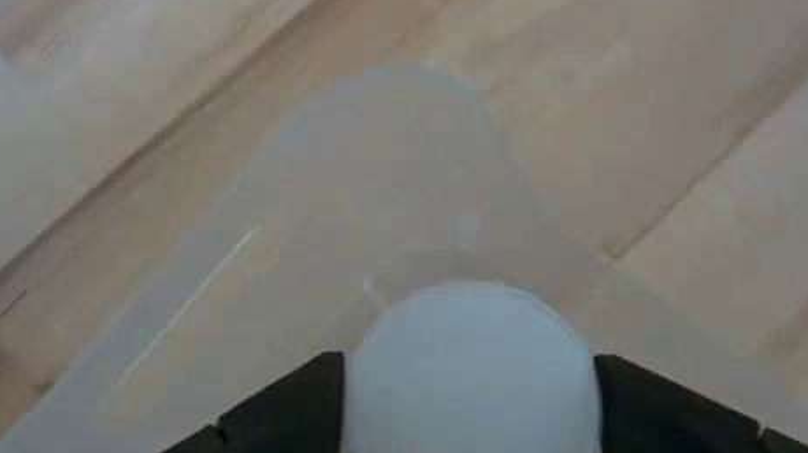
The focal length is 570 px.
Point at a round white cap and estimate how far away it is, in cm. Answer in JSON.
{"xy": [469, 409], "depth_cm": 9.3}
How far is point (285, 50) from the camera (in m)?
0.202
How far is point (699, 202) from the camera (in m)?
0.186
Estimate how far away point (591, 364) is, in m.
0.098
